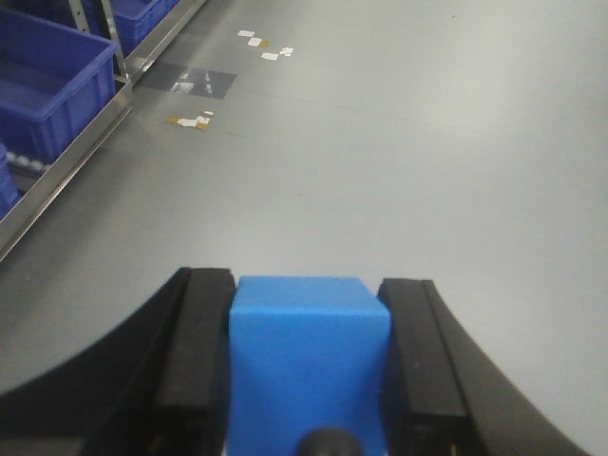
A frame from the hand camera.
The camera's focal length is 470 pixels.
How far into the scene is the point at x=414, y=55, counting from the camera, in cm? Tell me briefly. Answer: The range from the camera to the point at x=414, y=55 is 197.0 cm.
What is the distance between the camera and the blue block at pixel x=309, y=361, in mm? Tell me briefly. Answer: The range from the camera to the blue block at pixel x=309, y=361 is 108 mm.
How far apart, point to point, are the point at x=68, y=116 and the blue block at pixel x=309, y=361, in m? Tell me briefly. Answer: Going straight from the point at x=68, y=116 to the blue block at pixel x=309, y=361 covers 1.207 m.
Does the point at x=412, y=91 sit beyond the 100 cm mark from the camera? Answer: yep
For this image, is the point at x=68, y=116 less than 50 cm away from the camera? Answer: nope
